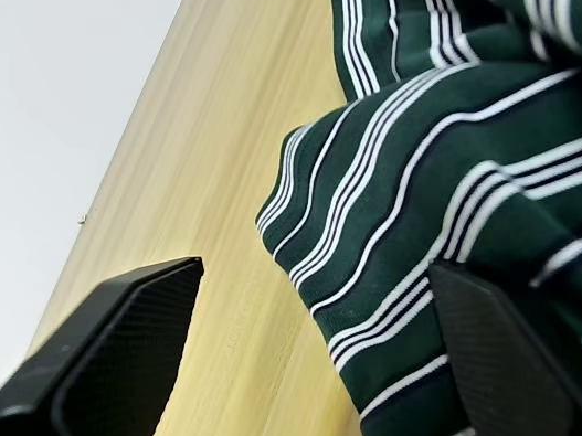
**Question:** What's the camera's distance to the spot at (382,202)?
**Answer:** 10.6 cm

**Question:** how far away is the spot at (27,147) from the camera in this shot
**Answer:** 54.8 cm

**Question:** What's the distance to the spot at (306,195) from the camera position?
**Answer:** 14.1 cm

